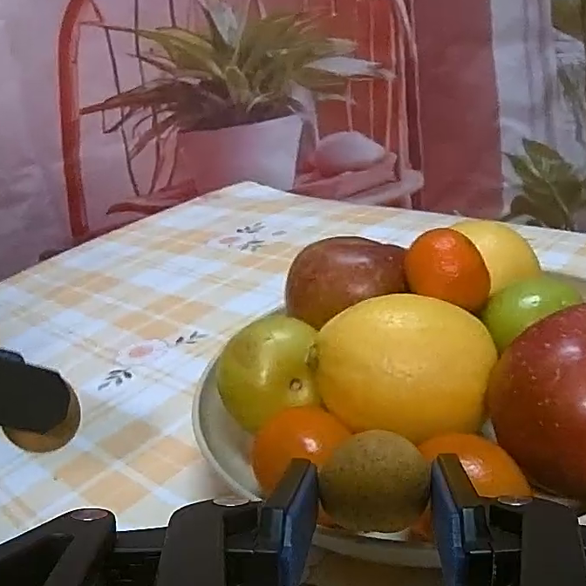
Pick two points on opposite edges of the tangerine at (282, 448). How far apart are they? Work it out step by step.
Physical size ≈ 3.2 cm
Edge pixels: (251, 466), (336, 418)
Size in the image = sqrt((336 - 251)^2 + (466 - 418)^2) = 98 px
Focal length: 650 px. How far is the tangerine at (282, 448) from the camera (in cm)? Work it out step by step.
Depth = focal length * physical size / size in the image = 650 * 3.2 / 98 = 21.2 cm
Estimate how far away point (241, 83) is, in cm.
67.9
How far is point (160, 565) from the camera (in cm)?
7.8
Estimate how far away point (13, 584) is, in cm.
7.1
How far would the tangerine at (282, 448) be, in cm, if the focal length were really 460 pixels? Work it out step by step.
Depth = focal length * physical size / size in the image = 460 * 3.2 / 98 = 15.0 cm
